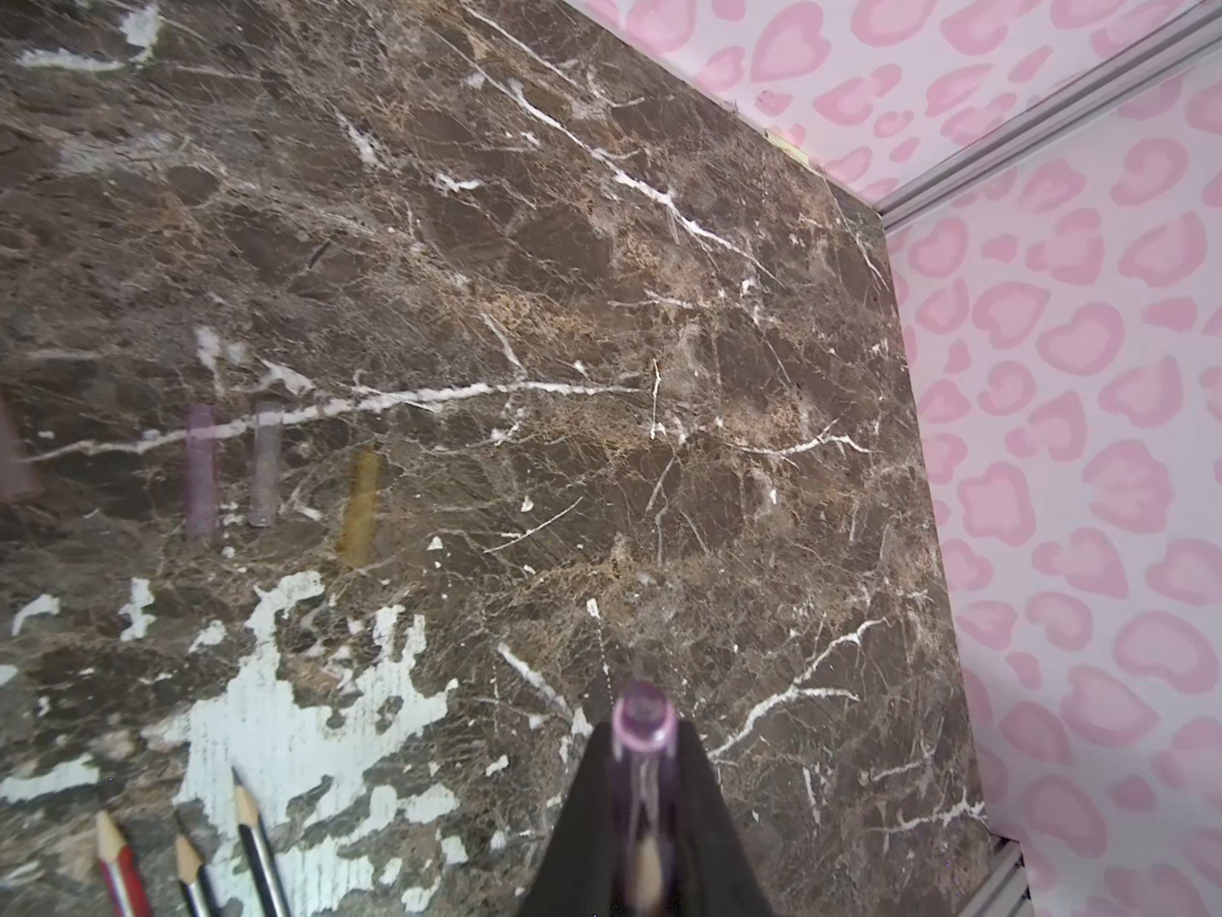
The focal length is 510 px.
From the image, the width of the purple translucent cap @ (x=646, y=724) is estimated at 1.0 centimeters.
